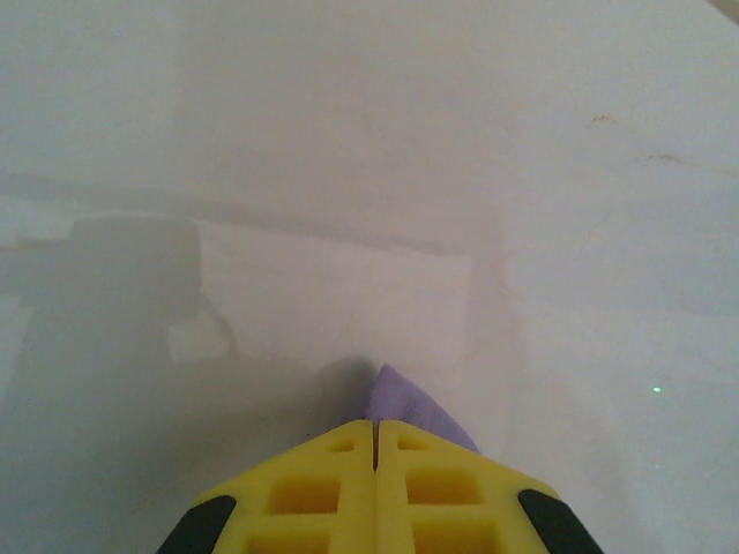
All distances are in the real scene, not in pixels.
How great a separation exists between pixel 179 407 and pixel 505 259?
3.59 inches

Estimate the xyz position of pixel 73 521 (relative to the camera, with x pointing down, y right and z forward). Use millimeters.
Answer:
(44, -54, 81)

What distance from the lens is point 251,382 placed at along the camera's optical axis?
9.6 cm

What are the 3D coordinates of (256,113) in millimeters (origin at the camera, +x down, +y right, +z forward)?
(-34, -24, 95)

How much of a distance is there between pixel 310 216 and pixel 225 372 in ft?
0.12

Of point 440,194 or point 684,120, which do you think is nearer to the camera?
point 440,194

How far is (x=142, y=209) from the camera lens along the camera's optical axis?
0.09 m

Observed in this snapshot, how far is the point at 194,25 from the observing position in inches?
3.49

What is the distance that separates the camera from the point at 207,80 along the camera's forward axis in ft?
0.29

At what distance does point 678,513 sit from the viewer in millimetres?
176

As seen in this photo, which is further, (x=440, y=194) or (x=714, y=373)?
(x=714, y=373)

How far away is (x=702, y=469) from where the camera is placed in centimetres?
18.4

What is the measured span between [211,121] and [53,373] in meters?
0.06

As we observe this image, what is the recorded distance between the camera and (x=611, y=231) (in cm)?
15.1

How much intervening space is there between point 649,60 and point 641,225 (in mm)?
59

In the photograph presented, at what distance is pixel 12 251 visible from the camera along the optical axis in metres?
0.08

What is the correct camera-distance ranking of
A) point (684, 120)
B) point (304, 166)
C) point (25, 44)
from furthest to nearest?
point (684, 120)
point (304, 166)
point (25, 44)
